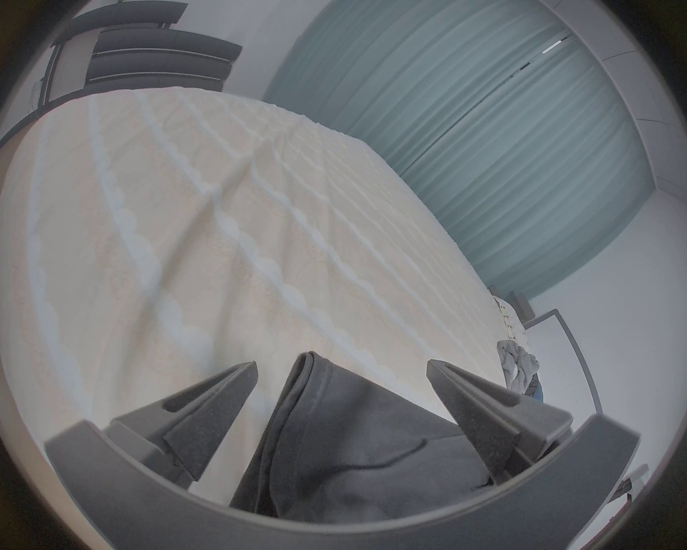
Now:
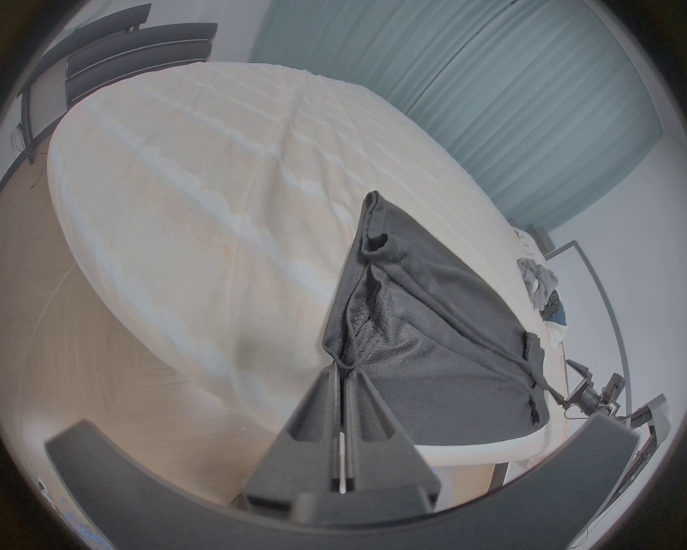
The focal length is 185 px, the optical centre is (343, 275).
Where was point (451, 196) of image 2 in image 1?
[436, 286]
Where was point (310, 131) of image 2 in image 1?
[247, 213]
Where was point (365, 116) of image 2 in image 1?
[350, 180]
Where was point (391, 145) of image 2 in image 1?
[373, 222]
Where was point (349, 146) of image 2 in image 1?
[304, 238]
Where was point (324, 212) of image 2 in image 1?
hidden
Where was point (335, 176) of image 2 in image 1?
[256, 307]
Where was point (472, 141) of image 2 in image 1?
[464, 206]
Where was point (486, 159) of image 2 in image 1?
[475, 226]
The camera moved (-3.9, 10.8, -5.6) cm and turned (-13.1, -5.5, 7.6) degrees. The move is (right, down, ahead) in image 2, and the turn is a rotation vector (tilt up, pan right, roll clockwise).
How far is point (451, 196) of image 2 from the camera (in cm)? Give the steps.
Same point in image 1: (436, 286)
Lens distortion: too large to triangulate
Depth by eye ≈ 39.0 cm
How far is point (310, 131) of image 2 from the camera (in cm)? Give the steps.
Same point in image 1: (247, 213)
Lens distortion: too large to triangulate
Depth by eye ≈ 20.0 cm
